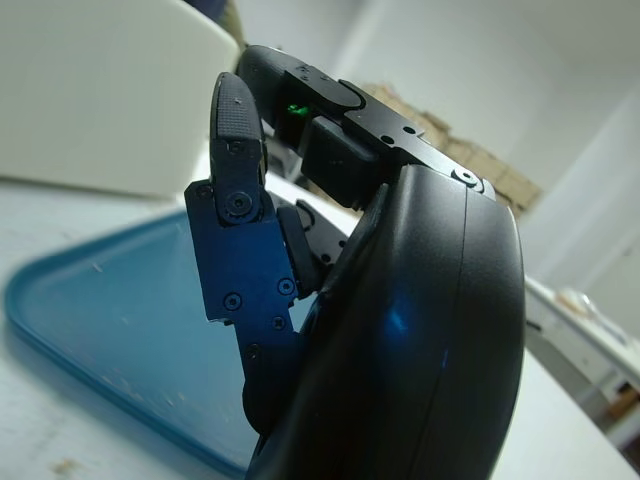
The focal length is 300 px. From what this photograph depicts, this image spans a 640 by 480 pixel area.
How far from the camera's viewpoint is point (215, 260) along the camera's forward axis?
0.245 feet

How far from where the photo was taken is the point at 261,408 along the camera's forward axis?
71mm
